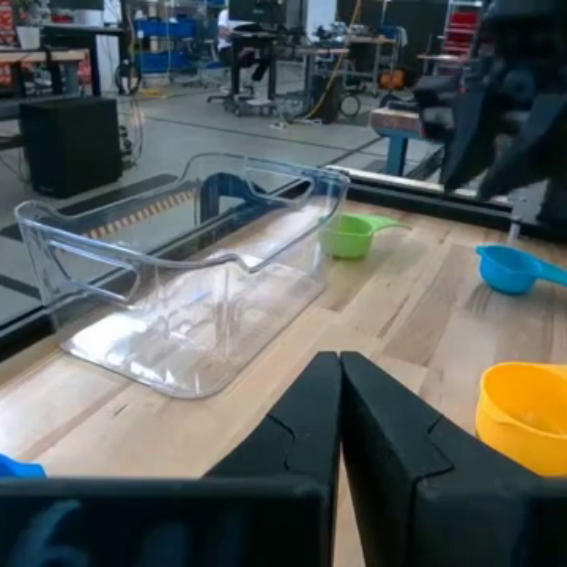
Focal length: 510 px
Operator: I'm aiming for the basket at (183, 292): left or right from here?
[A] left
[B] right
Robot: A
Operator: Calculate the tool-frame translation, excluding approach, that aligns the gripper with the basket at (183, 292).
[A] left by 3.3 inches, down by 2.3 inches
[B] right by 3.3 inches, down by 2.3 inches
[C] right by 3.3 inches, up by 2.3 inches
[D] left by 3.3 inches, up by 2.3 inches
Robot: A
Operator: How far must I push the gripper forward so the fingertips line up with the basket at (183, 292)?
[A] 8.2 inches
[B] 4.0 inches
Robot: A
